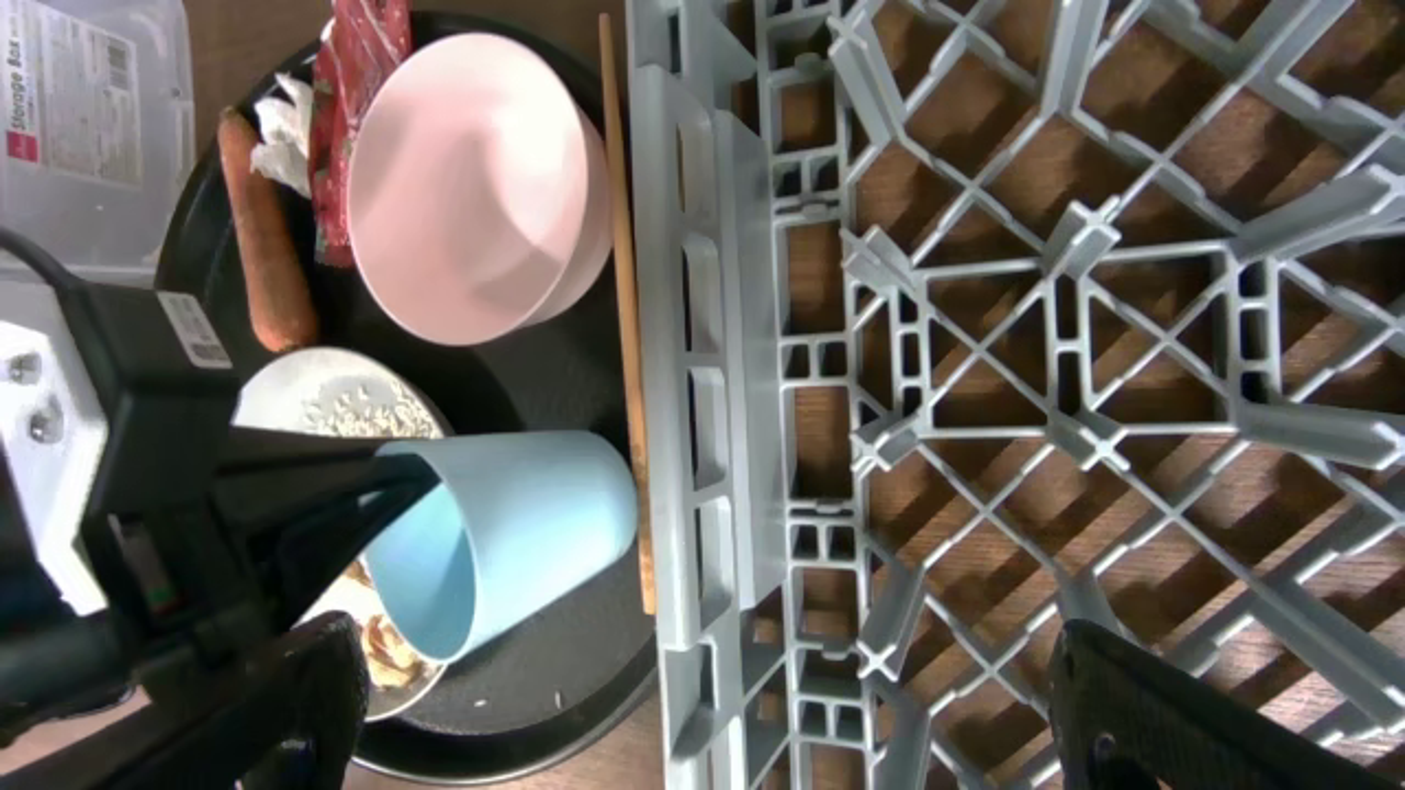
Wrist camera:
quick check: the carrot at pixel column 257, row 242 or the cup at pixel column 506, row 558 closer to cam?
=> The cup, it seems.
